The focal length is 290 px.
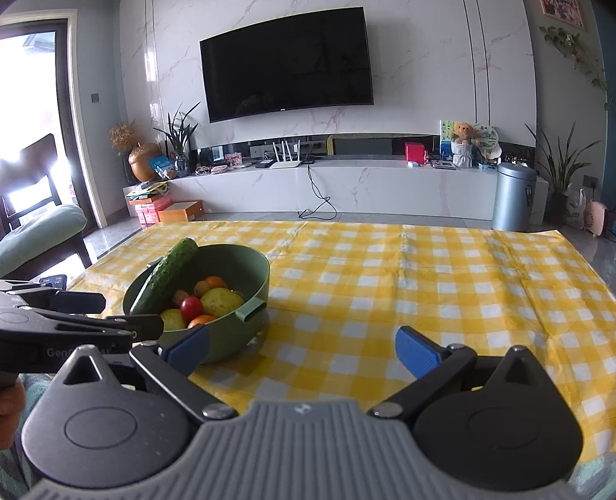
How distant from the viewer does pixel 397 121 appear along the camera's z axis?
1.675m

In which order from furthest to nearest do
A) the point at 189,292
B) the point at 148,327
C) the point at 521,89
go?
the point at 521,89, the point at 189,292, the point at 148,327

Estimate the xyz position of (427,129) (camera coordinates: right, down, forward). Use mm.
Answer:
(812, -855, 1638)

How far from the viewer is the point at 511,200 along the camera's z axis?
1247 millimetres

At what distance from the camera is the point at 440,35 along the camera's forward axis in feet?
4.209

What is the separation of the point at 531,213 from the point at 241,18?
2.412 meters

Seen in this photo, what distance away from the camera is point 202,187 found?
2.042m

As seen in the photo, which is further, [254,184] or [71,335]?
[254,184]

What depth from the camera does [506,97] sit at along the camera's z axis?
1.331 m

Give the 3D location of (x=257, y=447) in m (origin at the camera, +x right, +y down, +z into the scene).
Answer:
(-0.009, 0.035, 0.044)

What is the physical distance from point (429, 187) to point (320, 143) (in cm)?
81.3

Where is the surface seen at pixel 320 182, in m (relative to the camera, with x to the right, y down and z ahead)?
(0.102, -0.481, 1.784)

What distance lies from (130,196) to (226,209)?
89.5 centimetres

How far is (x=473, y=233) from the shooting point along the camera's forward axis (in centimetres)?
53.6

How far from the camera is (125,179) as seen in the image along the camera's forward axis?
227.9cm

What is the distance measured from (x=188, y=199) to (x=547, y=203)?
264.9cm

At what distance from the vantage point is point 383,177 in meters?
1.655

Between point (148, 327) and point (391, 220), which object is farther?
point (391, 220)

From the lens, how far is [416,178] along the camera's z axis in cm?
159.7

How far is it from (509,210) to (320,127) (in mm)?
1324

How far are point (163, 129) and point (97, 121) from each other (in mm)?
755

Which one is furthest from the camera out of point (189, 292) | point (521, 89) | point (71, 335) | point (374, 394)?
point (521, 89)

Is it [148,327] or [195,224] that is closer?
[148,327]
